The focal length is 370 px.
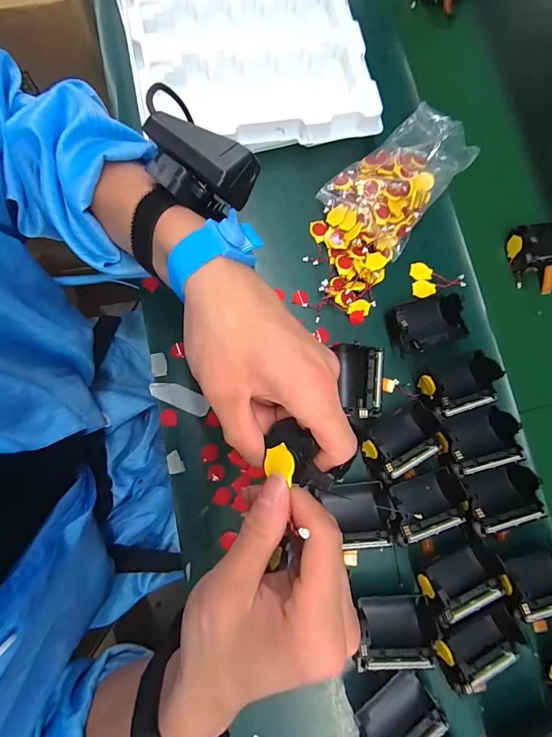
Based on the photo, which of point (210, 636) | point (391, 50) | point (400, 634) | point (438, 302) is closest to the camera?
point (210, 636)

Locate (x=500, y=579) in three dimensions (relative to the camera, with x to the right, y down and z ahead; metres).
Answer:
(0.209, 0.194, 0.355)

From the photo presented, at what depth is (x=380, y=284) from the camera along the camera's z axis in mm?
395

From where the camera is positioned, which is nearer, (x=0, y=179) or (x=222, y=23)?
(x=0, y=179)

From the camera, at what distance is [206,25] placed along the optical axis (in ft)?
1.218

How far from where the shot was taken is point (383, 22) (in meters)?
0.445

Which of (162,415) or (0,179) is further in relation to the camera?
(162,415)

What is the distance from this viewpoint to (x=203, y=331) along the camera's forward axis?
0.189 meters

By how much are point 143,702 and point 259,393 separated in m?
0.195

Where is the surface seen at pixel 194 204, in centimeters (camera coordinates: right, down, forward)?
(-4.8, -9.8, 21.3)

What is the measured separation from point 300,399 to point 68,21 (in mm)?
476

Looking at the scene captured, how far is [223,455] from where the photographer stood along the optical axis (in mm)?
366

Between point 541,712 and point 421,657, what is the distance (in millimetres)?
127

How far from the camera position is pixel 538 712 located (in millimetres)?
349

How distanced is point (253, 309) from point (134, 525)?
362mm

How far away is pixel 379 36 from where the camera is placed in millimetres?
447

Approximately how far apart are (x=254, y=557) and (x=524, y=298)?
1.412 ft

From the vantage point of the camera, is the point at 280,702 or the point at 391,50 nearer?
the point at 280,702

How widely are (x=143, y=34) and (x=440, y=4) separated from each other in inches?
14.81

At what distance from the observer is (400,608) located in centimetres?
35.3

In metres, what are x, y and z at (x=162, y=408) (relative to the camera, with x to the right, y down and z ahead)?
(-0.113, 0.039, 0.374)

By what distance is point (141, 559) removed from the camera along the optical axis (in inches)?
18.35

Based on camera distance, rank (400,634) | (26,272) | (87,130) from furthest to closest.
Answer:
(400,634), (26,272), (87,130)
